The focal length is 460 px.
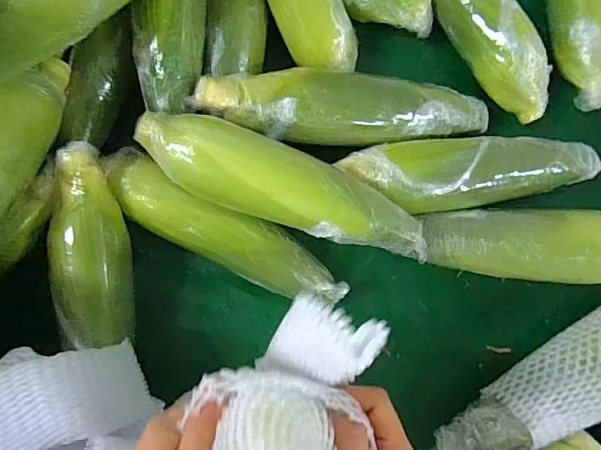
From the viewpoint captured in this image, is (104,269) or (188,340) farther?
(188,340)

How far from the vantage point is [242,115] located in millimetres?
379

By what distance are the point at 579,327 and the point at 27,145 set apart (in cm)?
50.0

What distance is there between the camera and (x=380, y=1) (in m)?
0.43

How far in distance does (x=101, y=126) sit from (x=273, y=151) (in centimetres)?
17.5

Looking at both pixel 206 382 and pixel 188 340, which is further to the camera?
pixel 188 340

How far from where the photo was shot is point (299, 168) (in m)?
0.35

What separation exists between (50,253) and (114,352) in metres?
0.10

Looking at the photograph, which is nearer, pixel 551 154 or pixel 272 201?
pixel 272 201

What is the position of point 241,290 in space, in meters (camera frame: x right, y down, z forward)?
(-0.056, 0.062, 0.434)

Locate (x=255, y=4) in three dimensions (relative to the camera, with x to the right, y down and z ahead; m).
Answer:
(-0.041, -0.200, 0.408)

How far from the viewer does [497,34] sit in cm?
42.5

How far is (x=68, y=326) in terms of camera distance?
0.36 metres

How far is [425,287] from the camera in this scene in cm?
45.5

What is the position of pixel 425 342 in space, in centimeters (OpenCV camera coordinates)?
(12.2, 11.5, 45.4)

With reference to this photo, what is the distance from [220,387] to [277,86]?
0.24m

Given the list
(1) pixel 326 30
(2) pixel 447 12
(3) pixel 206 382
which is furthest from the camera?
(2) pixel 447 12

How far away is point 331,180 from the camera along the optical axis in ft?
1.16

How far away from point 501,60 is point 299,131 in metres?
0.21

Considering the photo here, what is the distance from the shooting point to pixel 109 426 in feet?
1.06

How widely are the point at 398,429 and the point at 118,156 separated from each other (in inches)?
12.22

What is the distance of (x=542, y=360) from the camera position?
1.361ft

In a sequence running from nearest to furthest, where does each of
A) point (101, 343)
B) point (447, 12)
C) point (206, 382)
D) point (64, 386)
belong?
point (206, 382)
point (64, 386)
point (101, 343)
point (447, 12)
